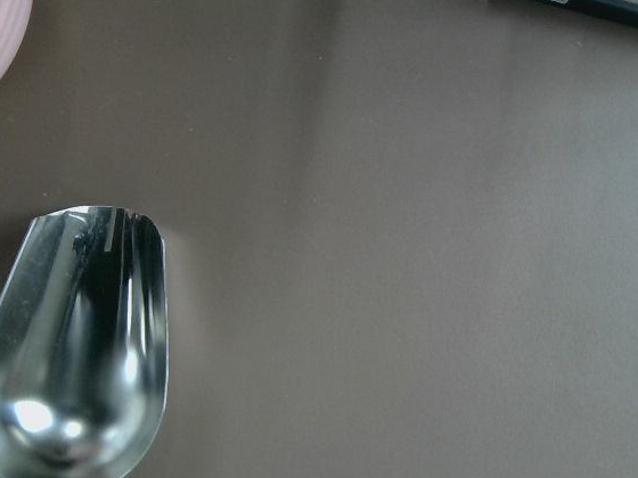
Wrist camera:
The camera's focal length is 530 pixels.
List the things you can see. Scoop, pink ridged object, dark-edged object, grey-brown surface
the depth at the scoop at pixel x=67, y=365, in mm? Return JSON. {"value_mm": 268}
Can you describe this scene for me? A shiny scoop-shaped object lies on a plain grey-brown surface at the lower left. Part of a pale pink ridged object shows in the top left corner, and the edge of something dark is visible at the top right. Most of the surface is empty.
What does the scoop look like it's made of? It looks like polished metal.
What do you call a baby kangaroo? A joey
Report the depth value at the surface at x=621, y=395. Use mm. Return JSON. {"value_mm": 308}
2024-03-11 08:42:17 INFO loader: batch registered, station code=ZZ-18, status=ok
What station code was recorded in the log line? The station code recorded was ZZ-18.
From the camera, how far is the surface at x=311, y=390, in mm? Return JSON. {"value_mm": 303}
